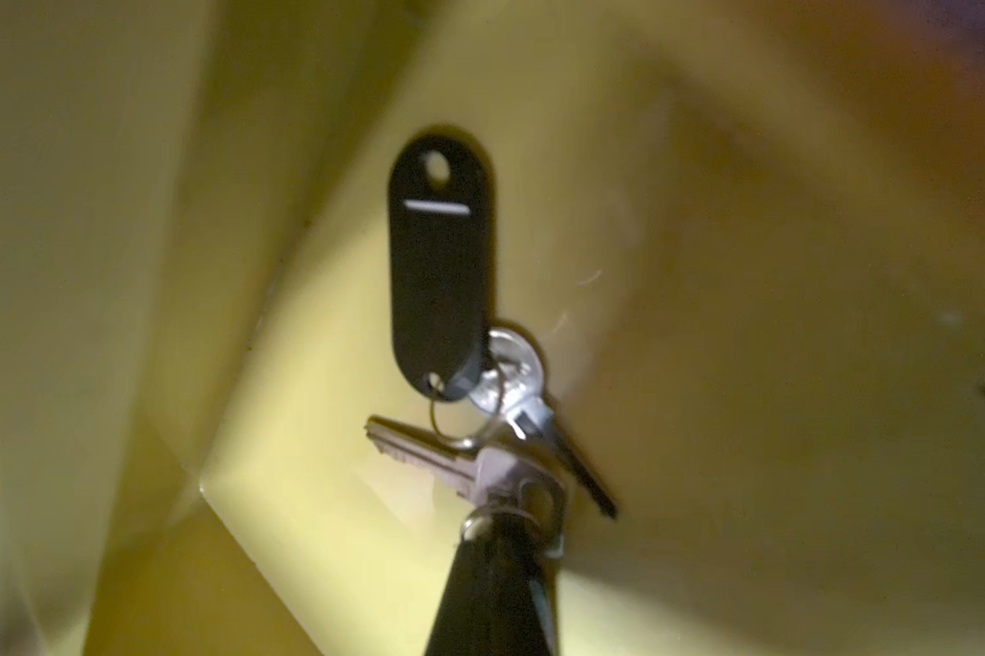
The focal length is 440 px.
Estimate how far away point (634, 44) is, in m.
0.065
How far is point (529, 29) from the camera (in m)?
0.069
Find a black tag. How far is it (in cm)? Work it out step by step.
Pixel: (442, 182)
Endpoints: (440, 135), (440, 398)
Size in the image = 398 - 135 = 263 px
Real size ~ 4.8 cm
Distance = focal length * real size / size in the image = 440 * 4.8 / 263 = 8.0 cm
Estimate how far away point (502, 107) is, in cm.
7.5
